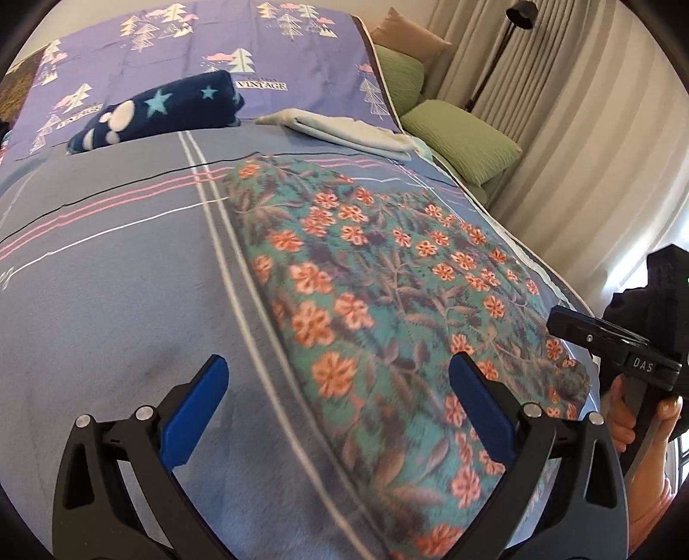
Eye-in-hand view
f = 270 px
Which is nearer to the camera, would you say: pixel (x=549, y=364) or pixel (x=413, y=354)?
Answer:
pixel (x=413, y=354)
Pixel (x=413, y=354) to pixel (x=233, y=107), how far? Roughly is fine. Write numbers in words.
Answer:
nineteen inches
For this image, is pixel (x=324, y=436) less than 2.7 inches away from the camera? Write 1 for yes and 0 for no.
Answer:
0
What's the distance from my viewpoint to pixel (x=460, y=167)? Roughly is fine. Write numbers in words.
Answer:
thirty-five inches
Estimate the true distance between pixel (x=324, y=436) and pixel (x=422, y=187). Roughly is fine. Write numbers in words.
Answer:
fourteen inches
